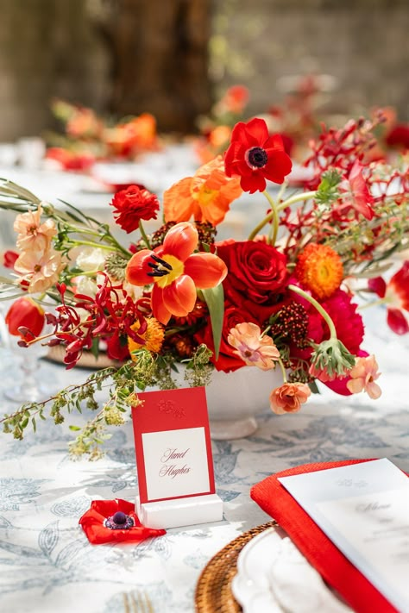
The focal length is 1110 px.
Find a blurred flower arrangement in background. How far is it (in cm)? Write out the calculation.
Pixel: (97, 137)
Edge pixels: (47, 137), (158, 136)
Size in pixels = √((158 − 47)² + (137 − 136)²) = 111 px
Actual size ≈ 31.5 cm
Distance = focal length × actual size ÷ size in pixels = 1110 × 31.5 ÷ 111 = 315.0 cm
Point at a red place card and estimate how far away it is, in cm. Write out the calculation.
Pixel: (173, 445)
Edge pixels: (171, 390), (174, 498)
Size in pixels = √((174 − 171)² + (498 − 390)²) = 108 px
Actual size ≈ 9.6 cm
Distance = focal length × actual size ÷ size in pixels = 1110 × 9.6 ÷ 108 = 98.7 cm
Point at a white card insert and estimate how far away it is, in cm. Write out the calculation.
Pixel: (175, 463)
Edge pixels: (171, 497), (179, 429)
Size in pixels = √((179 − 171)² + (497 − 429)²) = 68 px
Actual size ≈ 6.0 cm
Distance = focal length × actual size ÷ size in pixels = 1110 × 6.0 ÷ 68 = 97.9 cm
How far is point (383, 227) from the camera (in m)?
1.159
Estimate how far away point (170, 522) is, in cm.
95.9
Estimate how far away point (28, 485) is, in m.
1.043
